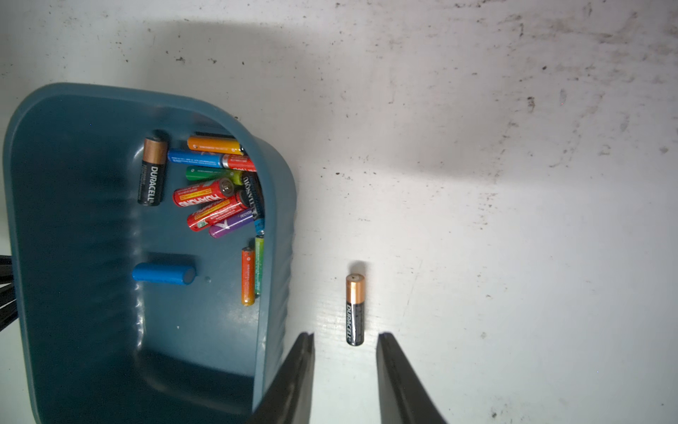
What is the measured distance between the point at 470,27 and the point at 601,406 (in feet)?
0.847

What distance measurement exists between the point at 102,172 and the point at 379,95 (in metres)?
0.209

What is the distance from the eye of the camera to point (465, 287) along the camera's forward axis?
16.9 cm

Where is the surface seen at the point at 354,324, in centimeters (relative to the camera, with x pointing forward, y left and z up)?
(17.1, -1.2, -7.5)

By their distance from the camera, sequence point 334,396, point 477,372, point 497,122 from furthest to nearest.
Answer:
point 334,396 > point 477,372 > point 497,122

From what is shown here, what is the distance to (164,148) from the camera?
0.181 m

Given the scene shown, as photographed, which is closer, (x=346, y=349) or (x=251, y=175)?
(x=251, y=175)

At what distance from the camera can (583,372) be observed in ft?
0.547

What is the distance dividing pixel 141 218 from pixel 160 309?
76 millimetres

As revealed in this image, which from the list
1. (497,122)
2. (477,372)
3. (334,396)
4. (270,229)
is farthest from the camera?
(334,396)

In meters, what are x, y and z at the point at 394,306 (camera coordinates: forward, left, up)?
(0.179, -0.042, -0.067)

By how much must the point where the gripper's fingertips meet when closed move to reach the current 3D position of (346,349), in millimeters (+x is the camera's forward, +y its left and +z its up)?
(95, -6, -52)

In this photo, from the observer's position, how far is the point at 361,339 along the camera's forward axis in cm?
17.4

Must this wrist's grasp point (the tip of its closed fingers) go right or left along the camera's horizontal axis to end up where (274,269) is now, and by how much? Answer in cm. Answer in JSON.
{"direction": "left", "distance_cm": 3.4}

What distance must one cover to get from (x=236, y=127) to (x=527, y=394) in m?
0.255

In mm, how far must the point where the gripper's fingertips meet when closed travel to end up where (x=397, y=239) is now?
92

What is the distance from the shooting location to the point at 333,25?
15.6 centimetres

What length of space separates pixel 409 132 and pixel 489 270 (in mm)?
105

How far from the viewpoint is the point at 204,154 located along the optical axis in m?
0.173

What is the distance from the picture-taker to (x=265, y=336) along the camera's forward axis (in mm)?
123

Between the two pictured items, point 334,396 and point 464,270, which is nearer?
point 464,270

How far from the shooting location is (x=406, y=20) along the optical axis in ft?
0.489

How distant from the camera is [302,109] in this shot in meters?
0.167

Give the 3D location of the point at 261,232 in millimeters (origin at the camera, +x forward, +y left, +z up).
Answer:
(173, 56, -14)

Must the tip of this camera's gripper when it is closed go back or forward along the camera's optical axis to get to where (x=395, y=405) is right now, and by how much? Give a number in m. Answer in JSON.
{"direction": "back", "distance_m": 0.030}

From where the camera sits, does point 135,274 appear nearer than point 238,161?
No

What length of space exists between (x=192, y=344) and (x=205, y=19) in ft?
0.788
